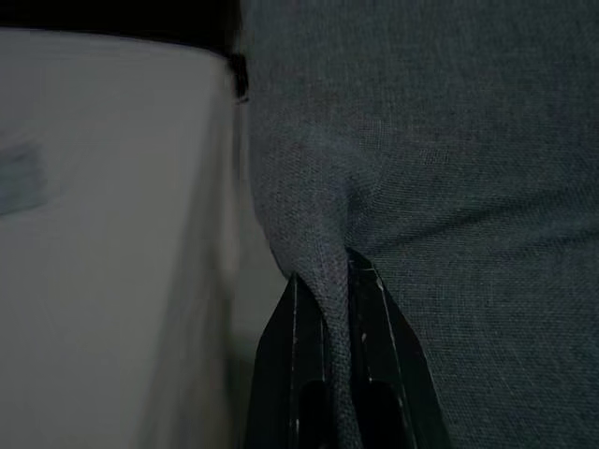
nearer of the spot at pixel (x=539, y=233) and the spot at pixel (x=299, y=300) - the spot at pixel (x=299, y=300)
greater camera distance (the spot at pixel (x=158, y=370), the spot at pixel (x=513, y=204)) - the spot at pixel (x=158, y=370)
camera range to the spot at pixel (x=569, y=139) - 122 mm
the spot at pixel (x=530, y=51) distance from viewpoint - 125 mm
